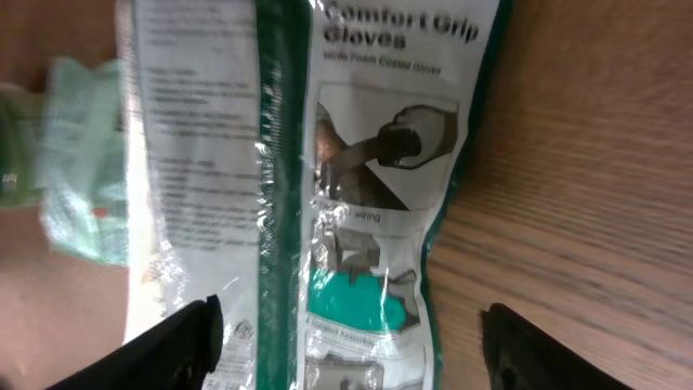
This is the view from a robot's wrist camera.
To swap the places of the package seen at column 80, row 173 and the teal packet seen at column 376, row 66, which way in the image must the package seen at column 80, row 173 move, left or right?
Right
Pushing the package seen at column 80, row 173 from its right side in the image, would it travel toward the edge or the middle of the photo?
The edge
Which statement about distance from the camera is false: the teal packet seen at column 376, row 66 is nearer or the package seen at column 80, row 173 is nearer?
The package is nearer
